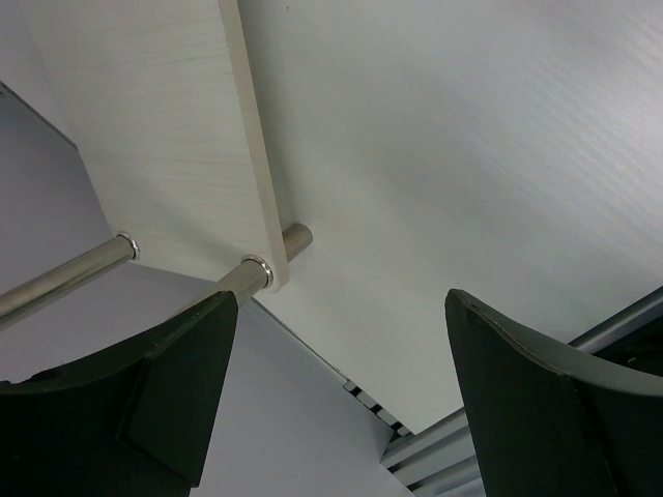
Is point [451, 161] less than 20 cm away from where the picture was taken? no
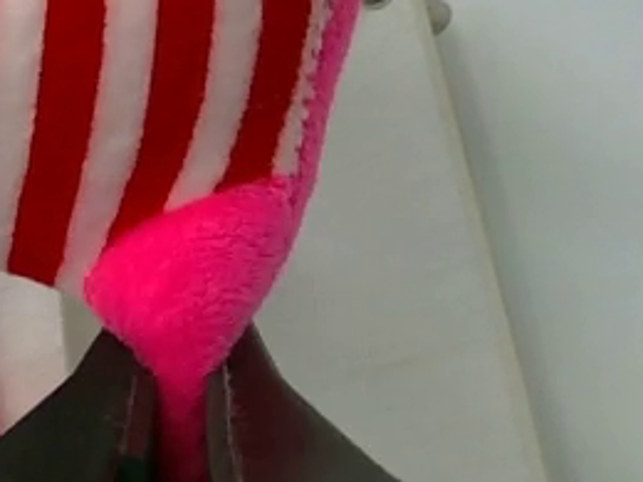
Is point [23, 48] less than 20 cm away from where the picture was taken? yes
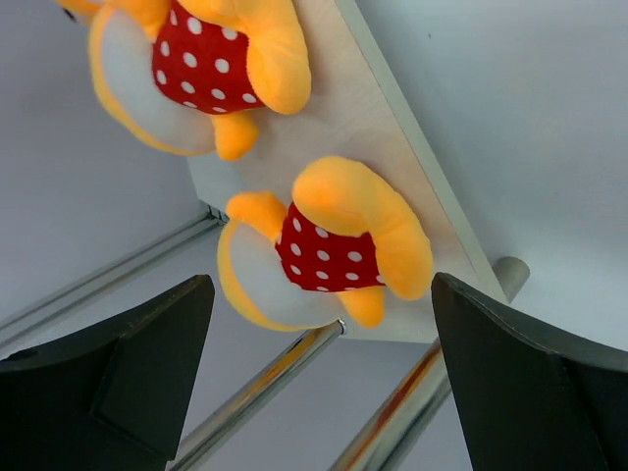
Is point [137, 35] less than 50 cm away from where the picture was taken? yes
